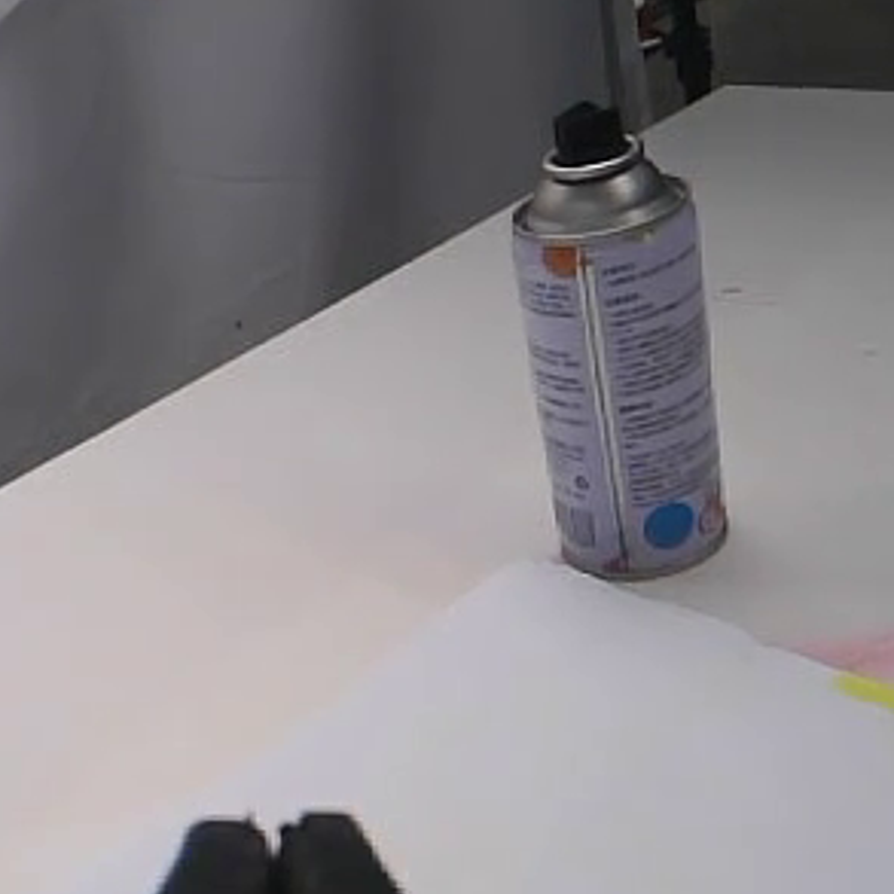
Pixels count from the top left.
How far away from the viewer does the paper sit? From the viewpoint of this photo, the paper is 409 mm away.
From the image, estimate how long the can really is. Along its longest axis, the can measures 163 mm.
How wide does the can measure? The physical width of the can comes out to 59 mm.
